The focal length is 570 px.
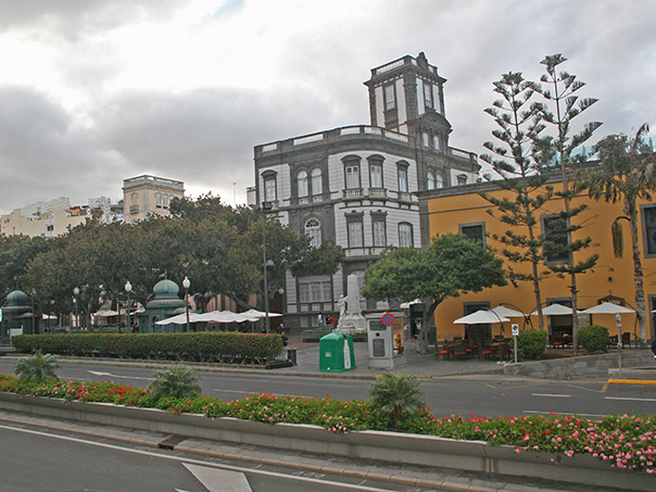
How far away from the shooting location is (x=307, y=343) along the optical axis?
128 ft

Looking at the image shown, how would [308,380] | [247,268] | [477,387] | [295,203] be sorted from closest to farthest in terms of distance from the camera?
1. [477,387]
2. [308,380]
3. [247,268]
4. [295,203]

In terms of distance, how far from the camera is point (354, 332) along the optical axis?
117ft

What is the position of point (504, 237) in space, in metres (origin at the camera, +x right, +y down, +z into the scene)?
(8.23, -0.41, 26.74)

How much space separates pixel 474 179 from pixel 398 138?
11886 millimetres

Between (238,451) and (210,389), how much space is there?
9338 millimetres

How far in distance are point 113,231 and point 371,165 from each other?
21807 mm

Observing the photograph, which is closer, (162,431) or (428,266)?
(162,431)

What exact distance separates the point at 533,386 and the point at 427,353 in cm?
1019

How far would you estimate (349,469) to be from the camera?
8814mm

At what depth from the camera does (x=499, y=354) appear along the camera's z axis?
81.1 ft

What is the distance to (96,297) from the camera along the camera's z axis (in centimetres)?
4053

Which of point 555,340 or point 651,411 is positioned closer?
point 651,411

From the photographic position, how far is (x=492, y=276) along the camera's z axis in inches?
1056

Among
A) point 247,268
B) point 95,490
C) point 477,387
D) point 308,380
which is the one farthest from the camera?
point 247,268

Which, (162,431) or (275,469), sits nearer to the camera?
(275,469)

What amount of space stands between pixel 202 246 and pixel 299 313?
41.4 ft

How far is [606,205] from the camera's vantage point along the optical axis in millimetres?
28392

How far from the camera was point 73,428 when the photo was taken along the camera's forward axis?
40.9ft

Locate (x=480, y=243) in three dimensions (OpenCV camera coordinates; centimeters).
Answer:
(749, -11, 2814)

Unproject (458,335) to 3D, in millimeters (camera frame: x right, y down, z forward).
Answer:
(7031, 4786, 30775)

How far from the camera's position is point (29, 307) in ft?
139

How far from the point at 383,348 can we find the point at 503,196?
11.6 metres
